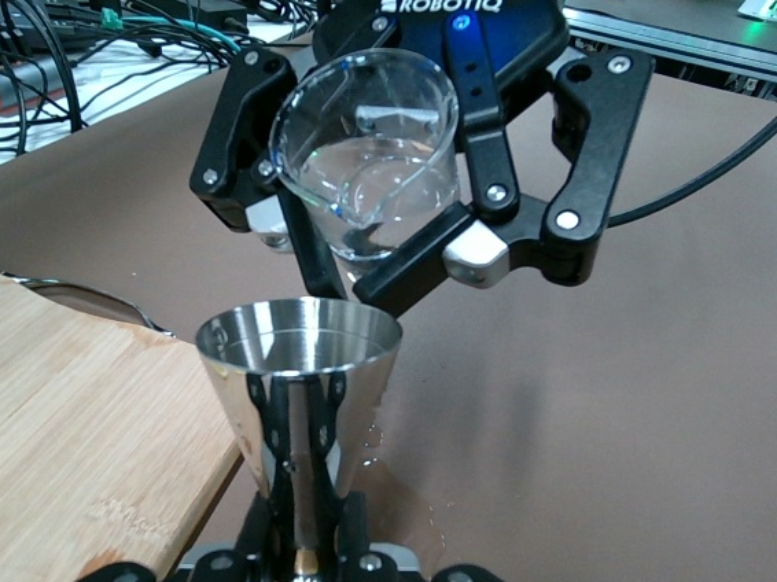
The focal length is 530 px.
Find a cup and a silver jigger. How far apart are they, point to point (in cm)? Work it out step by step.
Cup: pixel (363, 131), depth ~ 16.0 cm
Silver jigger: pixel (315, 424), depth ~ 10.8 cm
Offset in the image plane ~ 7.9 cm
Depth offset = 16.0 - 10.8 = 5.2 cm
Total distance = sqrt(offset in the image plane**2 + depth offset**2) = sqrt(7.9**2 + 5.2**2) = 9.5 cm
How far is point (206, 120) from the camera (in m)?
0.538
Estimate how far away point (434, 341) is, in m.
0.327
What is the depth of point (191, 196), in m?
0.419
